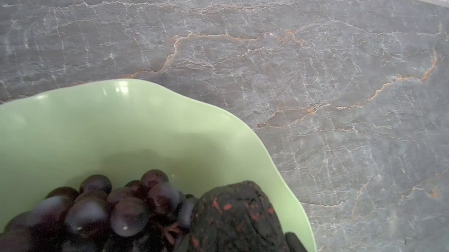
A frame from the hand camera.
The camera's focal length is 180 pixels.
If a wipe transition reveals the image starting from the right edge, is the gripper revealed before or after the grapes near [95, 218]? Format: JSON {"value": "before"}
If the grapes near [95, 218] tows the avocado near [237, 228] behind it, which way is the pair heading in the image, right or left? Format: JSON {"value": "left"}
